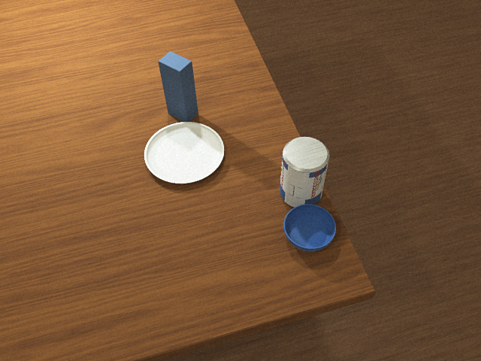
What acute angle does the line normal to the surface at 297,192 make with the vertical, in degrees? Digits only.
90
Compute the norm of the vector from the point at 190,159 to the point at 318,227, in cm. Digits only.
26.9
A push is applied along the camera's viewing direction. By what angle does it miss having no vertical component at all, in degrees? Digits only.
53
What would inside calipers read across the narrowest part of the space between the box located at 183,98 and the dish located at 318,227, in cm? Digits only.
29.1
